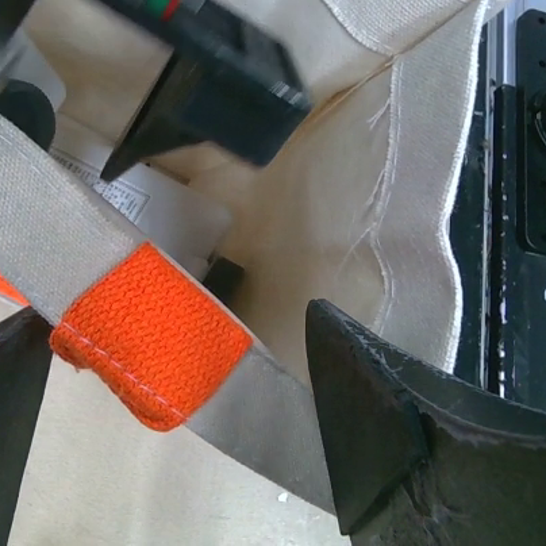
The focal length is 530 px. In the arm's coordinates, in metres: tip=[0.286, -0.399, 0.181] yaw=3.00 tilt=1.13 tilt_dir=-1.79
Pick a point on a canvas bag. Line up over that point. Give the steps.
Canvas bag: pixel (68, 261)
Spot straight below the gripper: (179, 314)
Offset right in the image ≈ -0.028 m
Offset up in the image ≈ 0.007 m
Image right, in the arm's axes = (cos(yaw), sin(yaw)) = (cos(3.00), sin(3.00)) = (-0.990, 0.141)
Image up, in the arm's axes = (-sin(yaw), cos(yaw)) = (-0.141, -0.990)
Move = offset right × image right + offset up × image up = -0.028 × (-0.990, 0.141) + 0.007 × (-0.141, -0.990) = (0.027, -0.011) m
Target = tip + move = (0.286, -0.399) + (0.027, -0.011) = (0.313, -0.410) m
Length of the move = √(0.027² + (-0.011)²) = 0.029 m
Lined up already (within 0.02 m)? 0.029 ≥ 0.02, so no
